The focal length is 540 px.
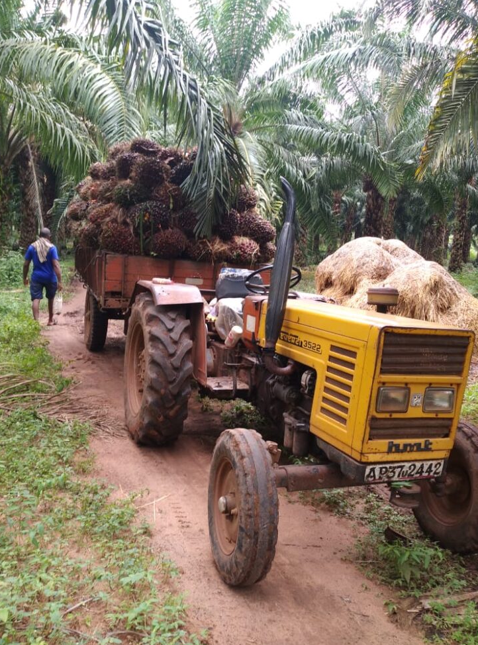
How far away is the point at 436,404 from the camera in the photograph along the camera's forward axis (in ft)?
9.47

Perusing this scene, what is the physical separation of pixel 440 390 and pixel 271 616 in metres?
1.48

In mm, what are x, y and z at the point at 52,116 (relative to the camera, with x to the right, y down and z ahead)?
(-3889, -4304, 11301)

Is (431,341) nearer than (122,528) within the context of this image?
Yes

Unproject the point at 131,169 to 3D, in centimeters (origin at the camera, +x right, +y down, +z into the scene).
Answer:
(-124, -176, 625)

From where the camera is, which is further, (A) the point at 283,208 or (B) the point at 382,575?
(A) the point at 283,208

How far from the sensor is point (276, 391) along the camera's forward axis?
3852mm

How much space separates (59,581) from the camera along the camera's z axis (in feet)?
8.74

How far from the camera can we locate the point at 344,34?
12.5 m

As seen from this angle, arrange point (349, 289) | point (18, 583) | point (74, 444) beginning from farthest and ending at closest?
point (349, 289), point (74, 444), point (18, 583)

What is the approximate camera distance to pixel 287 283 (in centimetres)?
325

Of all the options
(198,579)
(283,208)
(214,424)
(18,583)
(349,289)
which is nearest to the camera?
(18,583)

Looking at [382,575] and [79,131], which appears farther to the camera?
[79,131]

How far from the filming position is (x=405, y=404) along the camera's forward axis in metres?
2.81

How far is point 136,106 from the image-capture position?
10.6 meters

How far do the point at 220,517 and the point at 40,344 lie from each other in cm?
551

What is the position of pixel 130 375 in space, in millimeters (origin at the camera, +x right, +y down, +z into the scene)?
(-1056, 517, 5236)

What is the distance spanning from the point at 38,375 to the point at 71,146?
22.8 ft

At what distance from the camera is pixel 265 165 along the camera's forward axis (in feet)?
43.1

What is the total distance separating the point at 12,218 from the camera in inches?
1129

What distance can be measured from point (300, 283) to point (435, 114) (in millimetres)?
11063

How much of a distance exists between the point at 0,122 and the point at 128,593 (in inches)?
468

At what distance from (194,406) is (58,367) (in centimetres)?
189
